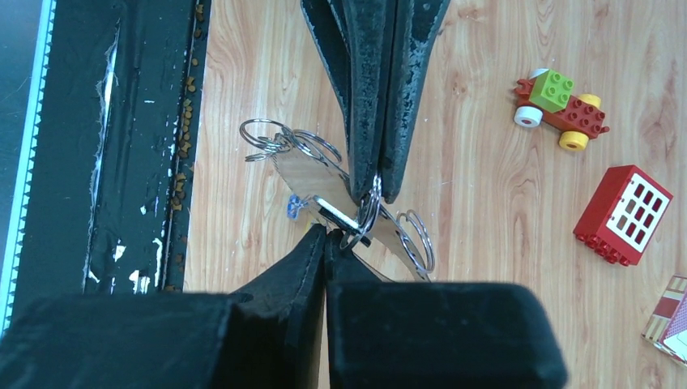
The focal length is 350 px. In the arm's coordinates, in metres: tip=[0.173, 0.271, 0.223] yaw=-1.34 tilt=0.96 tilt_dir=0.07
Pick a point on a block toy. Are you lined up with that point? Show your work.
Block toy: at (616, 226)
Where the gripper would land if lowered vertically: (290, 224)
Offset right in the picture ≈ 0.355 m
Offset up in the picture ≈ -0.005 m
Picture right, in the arm's axes = (cos(yaw), sin(yaw)) = (cos(-1.34), sin(-1.34)) = (0.229, -0.973)
Picture up, in the arm's axes = (-sin(yaw), cos(yaw)) = (0.973, 0.229)
Move = offset right · picture right + offset up · picture up = 0.355 · (0.229, -0.973) + (-0.005) · (0.973, 0.229) = (0.076, -0.347) m
New position = tip + move = (0.173, 0.271) + (0.076, -0.347) = (0.249, -0.076) m
Length of the move = √(0.076² + (-0.347)²) = 0.355 m
Lined up (within 0.02 m)? 0.355 ≥ 0.02, so no
